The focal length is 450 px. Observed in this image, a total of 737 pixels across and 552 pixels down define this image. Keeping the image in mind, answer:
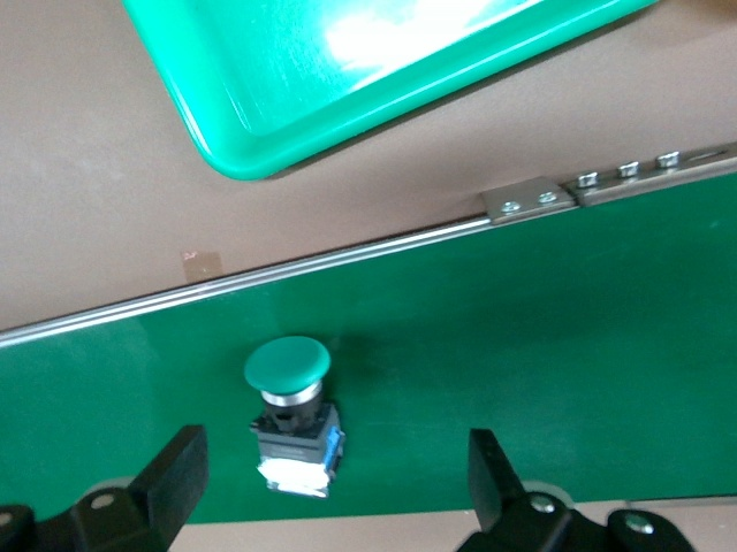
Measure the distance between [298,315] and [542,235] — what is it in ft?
0.381

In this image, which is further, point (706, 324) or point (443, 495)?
point (443, 495)

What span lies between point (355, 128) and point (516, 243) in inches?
3.94

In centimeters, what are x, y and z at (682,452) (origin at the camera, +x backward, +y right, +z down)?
(-20.1, 14.2, 8.0)

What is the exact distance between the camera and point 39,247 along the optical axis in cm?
32.6

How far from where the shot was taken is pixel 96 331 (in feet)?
0.814

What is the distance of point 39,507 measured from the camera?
1.042ft

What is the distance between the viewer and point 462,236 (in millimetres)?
186

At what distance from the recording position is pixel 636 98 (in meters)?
0.215

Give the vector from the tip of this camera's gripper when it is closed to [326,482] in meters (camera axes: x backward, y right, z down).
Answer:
(-0.049, -0.011, 0.038)

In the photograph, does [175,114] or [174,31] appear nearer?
[174,31]

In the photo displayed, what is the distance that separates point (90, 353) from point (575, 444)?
26.6 centimetres

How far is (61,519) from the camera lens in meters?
0.103

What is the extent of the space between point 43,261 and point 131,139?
5.16 inches

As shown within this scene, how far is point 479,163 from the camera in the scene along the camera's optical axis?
0.791 ft

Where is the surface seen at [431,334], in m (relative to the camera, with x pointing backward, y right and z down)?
(-0.205, 0.027, 0.026)

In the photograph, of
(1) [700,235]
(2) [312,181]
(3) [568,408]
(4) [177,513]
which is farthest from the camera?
(2) [312,181]

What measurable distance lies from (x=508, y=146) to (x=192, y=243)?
0.207 metres

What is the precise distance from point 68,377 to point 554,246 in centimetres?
28.0

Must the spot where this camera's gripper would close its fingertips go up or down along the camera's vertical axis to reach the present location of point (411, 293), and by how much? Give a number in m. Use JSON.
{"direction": "up", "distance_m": 0.053}

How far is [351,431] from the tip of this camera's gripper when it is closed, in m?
0.074

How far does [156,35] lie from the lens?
0.228 metres

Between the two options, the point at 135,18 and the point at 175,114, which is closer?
the point at 135,18

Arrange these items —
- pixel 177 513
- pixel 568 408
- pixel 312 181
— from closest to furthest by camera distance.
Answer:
1. pixel 177 513
2. pixel 568 408
3. pixel 312 181

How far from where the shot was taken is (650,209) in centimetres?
16.8

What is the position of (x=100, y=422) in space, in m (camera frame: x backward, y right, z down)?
(-0.274, -0.168, 0.090)

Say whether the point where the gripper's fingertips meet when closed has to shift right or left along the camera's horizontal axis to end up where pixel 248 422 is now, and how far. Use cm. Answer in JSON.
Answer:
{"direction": "left", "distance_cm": 5.8}
